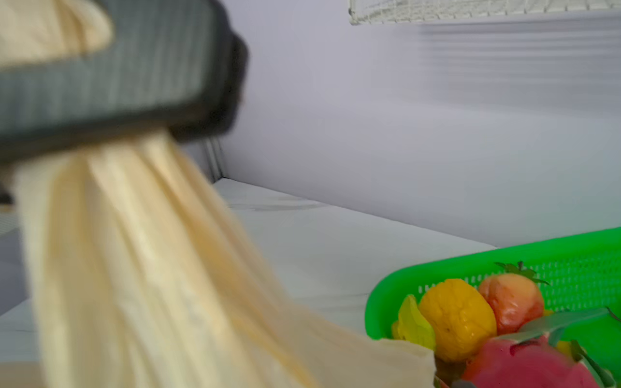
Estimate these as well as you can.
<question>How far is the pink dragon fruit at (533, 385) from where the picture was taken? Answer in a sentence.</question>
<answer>The depth is 188 mm.</answer>
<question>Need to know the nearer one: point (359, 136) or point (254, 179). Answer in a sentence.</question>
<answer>I'd say point (359, 136).</answer>
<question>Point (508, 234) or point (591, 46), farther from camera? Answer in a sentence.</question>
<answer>Point (508, 234) is further.</answer>
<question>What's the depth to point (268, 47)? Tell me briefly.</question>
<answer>Somewhere near 604 mm.</answer>
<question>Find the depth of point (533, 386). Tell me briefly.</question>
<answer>About 188 mm from the camera.</answer>
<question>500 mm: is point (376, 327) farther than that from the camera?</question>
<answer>no</answer>
